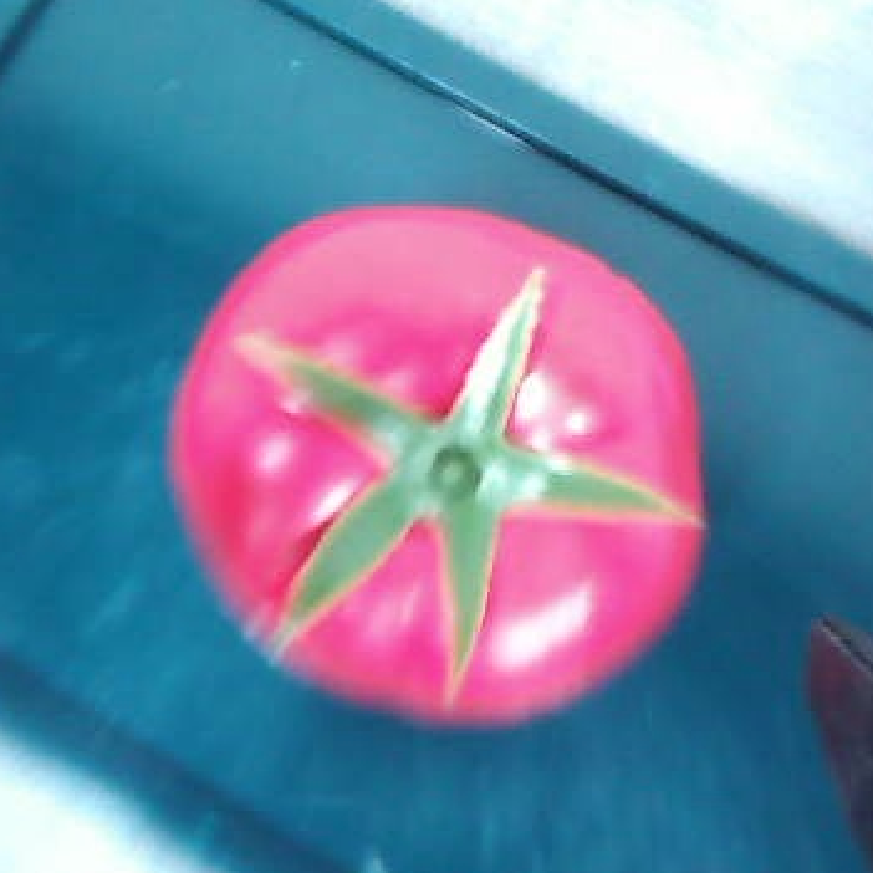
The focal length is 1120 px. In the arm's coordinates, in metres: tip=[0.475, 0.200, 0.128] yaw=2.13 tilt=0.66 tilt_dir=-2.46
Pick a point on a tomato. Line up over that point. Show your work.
Tomato: pixel (436, 463)
Where the gripper would land: (417, 669)
Offset right in the image: about 0.003 m
Offset up in the image: about 0.026 m
Image right, in the arm's axes = (cos(yaw), sin(yaw)) = (cos(2.13), sin(2.13)) = (-0.531, 0.848)
Image up, in the arm's axes = (-sin(yaw), cos(yaw)) = (-0.848, -0.531)
Move = offset right * image right + offset up * image up = 0.003 * (-0.531, 0.848) + 0.026 * (-0.848, -0.531) = (-0.024, -0.011) m
New position = tip + move = (0.475, 0.200) + (-0.024, -0.011) = (0.451, 0.189) m
Length of the move = sqrt((-0.024)^2 + (-0.011)^2) = 0.026 m
Lined up already (within 0.02 m)? 0.026 >= 0.02, so no
